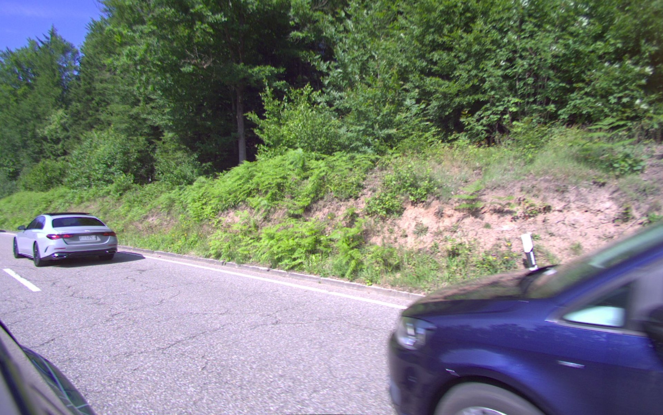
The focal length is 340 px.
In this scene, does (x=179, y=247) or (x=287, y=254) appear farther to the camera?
(x=179, y=247)

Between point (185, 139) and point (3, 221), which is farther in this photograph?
point (3, 221)

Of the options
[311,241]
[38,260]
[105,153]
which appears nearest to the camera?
[311,241]

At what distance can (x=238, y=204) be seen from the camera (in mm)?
11735

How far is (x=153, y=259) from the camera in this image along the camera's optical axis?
11669mm

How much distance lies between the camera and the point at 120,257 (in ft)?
28.4

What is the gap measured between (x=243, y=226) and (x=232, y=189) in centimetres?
222

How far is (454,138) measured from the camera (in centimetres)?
1066

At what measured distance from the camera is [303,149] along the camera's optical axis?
12.0 meters

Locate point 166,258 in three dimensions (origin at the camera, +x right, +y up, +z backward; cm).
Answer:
(-532, -168, -1149)

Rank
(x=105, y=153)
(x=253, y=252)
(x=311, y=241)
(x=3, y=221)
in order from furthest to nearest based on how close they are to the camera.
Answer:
(x=3, y=221)
(x=105, y=153)
(x=253, y=252)
(x=311, y=241)

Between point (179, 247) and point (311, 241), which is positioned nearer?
point (311, 241)

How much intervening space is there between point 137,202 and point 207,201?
720 centimetres

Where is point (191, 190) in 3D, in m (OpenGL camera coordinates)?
(-5.90, 0.69, -15.02)

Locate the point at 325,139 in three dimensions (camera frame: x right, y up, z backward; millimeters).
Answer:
(-15, 2283, -12200)

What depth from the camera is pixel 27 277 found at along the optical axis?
8.22 meters

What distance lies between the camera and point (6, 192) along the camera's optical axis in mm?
44007

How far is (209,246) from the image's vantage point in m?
11.0

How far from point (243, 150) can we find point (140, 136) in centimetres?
1230

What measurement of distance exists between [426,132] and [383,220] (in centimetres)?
502

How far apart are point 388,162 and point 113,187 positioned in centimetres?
2554

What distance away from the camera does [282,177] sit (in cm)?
1058

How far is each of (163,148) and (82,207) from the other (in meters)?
7.07
